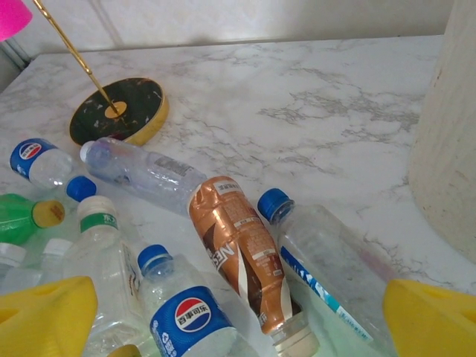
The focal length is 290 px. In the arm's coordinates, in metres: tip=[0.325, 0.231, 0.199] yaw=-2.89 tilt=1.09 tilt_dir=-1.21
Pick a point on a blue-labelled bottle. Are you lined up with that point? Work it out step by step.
Blue-labelled bottle: at (187, 316)
Where the gripper would land if lowered vertically: below the image
Gap right in the image ≈ -0.067 m
Gap up in the image ≈ 0.022 m
Image right, in the arm's axes = (cos(yaw), sin(yaw)) = (cos(-2.89), sin(-2.89)) = (-0.969, -0.249)
Image up, in the arm's axes = (-sin(yaw), cos(yaw)) = (0.249, -0.969)
Move = gap right × image right + gap up × image up = -0.067 × (-0.969, -0.249) + 0.022 × (0.249, -0.969) = (0.070, -0.005) m
Goal = tip + move = (0.325, 0.231) + (0.070, -0.005) = (0.395, 0.226) m
Length of the move = √(0.070² + (-0.005)²) = 0.070 m
Lined up (within 0.02 m)? 0.070 ≥ 0.02, so no
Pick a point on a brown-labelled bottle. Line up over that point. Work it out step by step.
Brown-labelled bottle: at (242, 253)
Where the gripper would land if lowered vertically: below the image
Gap right in the image ≈ -0.025 m
Gap up in the image ≈ 0.067 m
Image right, in the arm's axes = (cos(yaw), sin(yaw)) = (cos(-2.89), sin(-2.89)) = (-0.969, -0.249)
Image up, in the arm's axes = (-sin(yaw), cos(yaw)) = (0.249, -0.969)
Move = gap right × image right + gap up × image up = -0.025 × (-0.969, -0.249) + 0.067 × (0.249, -0.969) = (0.041, -0.059) m
Goal = tip + move = (0.325, 0.231) + (0.041, -0.059) = (0.366, 0.172) m
Length of the move = √(0.041² + (-0.059)²) = 0.072 m
Already lined up (within 0.02 m)? 0.072 ≥ 0.02, so no
